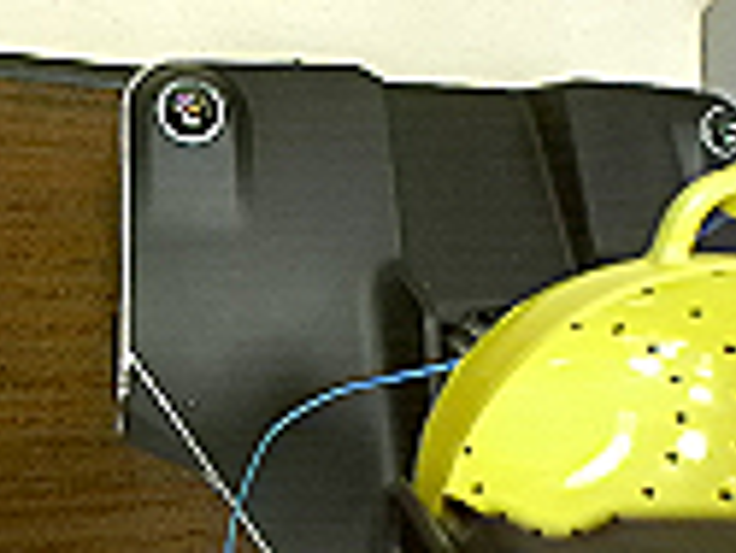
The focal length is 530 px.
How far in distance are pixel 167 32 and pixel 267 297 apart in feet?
1.556

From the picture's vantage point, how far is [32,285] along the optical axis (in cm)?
60.0

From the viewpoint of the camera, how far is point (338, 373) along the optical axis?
1.396 feet

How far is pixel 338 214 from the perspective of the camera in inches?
18.04

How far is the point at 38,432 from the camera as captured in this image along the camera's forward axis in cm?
59.4

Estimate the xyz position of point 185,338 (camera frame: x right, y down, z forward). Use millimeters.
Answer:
(-142, 48, 404)

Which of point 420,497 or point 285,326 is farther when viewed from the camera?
point 285,326

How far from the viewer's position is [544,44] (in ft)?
2.928

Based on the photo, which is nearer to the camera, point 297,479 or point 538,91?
point 297,479

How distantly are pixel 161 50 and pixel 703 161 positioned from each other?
2.139 feet

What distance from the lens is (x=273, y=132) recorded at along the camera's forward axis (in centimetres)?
45.8

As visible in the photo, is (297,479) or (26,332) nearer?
(297,479)

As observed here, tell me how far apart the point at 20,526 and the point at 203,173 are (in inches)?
19.09

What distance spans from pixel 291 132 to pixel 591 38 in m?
0.690

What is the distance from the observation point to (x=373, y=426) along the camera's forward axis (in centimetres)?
42.4

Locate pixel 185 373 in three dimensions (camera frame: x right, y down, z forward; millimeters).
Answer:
(-140, 75, 399)

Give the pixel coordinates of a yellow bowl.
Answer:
(627, 397)

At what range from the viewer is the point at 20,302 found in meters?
0.596
